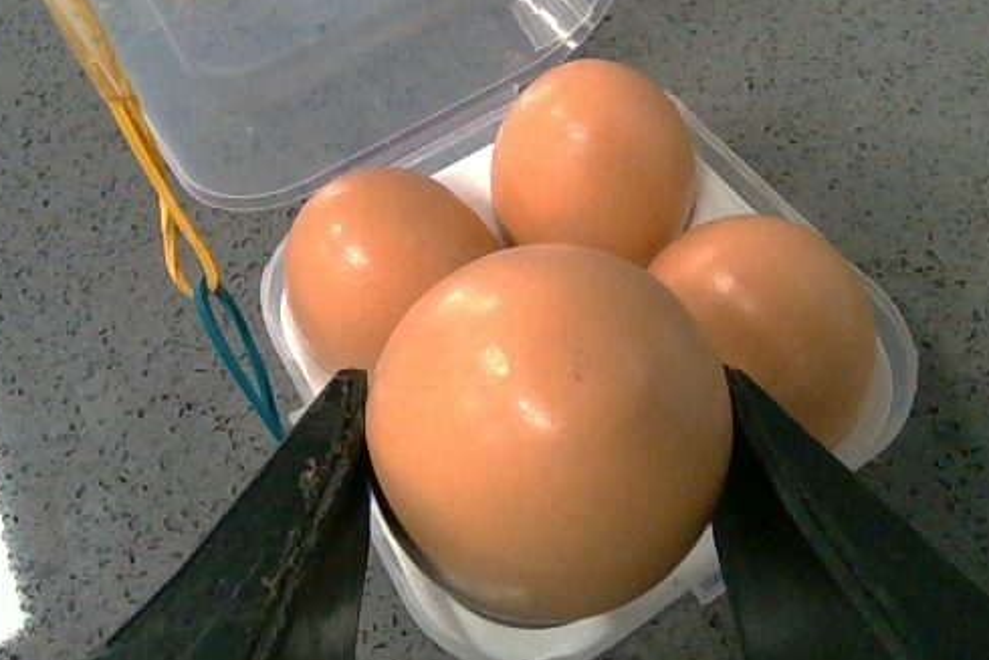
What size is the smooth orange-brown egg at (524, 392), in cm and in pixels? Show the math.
Real span ≈ 3.7 cm
Edges: (449, 279), (651, 583)
Apparent span = √((651 − 449)² + (583 − 279)²) = 365 px
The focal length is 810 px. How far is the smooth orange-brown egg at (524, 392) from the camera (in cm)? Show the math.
Depth = focal length × real span ÷ apparent span = 810 × 3.7 ÷ 365 = 8.2 cm
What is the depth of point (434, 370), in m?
0.08
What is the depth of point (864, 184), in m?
0.20
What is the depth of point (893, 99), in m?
0.22
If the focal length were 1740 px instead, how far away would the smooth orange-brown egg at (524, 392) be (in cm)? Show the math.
Depth = focal length × real span ÷ apparent span = 1740 × 3.7 ÷ 365 = 17.6 cm
